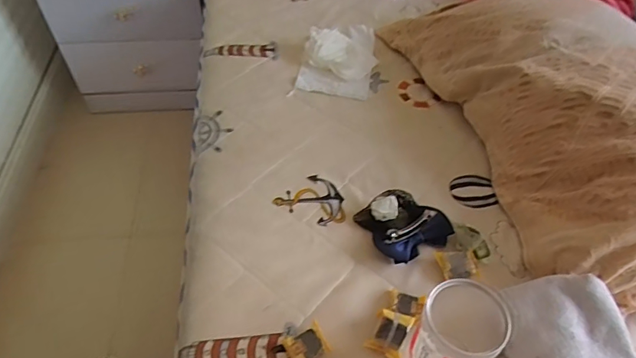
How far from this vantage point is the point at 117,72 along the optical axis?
128.1cm

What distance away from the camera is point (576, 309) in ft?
1.724

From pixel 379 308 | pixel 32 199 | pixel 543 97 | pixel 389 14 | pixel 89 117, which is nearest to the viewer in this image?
pixel 379 308

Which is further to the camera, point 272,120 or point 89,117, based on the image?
point 89,117

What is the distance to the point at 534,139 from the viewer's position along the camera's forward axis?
26.71 inches

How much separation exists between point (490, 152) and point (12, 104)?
116.1cm

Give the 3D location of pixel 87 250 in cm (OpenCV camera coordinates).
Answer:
(-56.0, 17.3, 111.4)

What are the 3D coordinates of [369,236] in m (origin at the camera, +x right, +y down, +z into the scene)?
(0.075, 0.083, 0.664)

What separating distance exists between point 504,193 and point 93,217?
98.4 centimetres

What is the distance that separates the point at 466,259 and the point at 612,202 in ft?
0.623

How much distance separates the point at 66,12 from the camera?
1.153 m

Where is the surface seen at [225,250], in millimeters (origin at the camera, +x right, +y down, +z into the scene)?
(-130, 100, 642)

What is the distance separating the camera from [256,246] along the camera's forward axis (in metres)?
0.647

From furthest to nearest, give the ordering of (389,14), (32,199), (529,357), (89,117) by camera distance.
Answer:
1. (89,117)
2. (32,199)
3. (389,14)
4. (529,357)

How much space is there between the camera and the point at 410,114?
2.780ft

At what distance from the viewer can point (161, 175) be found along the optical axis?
1.275 m

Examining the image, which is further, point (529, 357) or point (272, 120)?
point (272, 120)

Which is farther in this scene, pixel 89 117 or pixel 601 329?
pixel 89 117

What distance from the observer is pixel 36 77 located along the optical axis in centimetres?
127.8

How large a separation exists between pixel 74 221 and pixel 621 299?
3.770 feet

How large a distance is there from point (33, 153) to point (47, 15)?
0.359 m

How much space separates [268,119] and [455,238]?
1.232ft

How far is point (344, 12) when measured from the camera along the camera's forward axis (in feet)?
3.471
